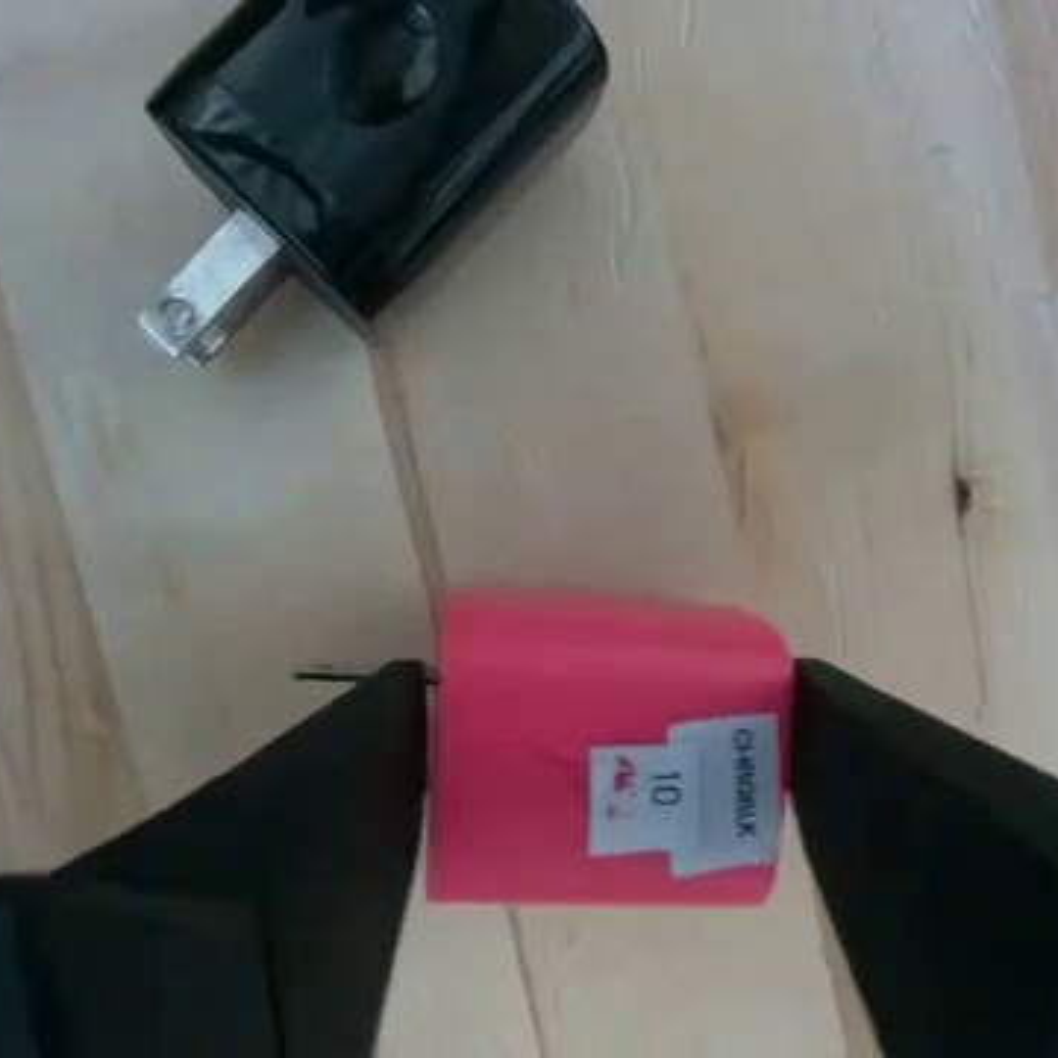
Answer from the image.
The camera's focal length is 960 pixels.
Input: which way does the pink charger seen at (609,789) move in the image to get to the black charger seen at (354,113), up or down?
Output: up
Input: Is the pink charger seen at (609,789) narrow enough for a parallel gripper with a 4 inches stroke?
Output: yep
Input: Across the image, toward the black charger seen at (354,113), which way does the pink charger seen at (609,789) need to go? Left or right?
Output: left
